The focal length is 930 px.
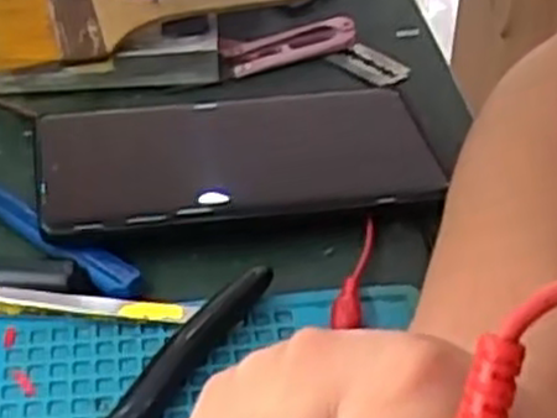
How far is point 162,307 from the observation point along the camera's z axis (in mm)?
334

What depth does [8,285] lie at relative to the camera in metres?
0.332

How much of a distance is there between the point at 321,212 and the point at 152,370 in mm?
96

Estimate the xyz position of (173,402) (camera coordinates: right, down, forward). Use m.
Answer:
(-0.035, 0.063, 0.309)

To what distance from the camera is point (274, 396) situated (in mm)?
184

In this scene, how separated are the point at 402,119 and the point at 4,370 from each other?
0.670ft

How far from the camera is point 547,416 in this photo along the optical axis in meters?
0.245

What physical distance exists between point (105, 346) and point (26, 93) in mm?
179

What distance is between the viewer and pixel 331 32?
0.477m

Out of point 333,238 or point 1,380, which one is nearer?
point 1,380

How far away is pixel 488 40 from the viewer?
1271mm

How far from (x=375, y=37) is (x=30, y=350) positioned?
264 mm

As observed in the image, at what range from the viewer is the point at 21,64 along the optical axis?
0.426m

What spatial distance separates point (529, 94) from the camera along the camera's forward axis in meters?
0.360

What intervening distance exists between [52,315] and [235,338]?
6.6cm

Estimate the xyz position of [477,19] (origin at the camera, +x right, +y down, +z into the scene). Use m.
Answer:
(0.259, -0.253, 1.271)

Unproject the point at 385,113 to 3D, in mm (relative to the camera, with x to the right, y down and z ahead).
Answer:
(46, -43, 420)

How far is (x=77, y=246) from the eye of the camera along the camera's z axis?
0.348 metres
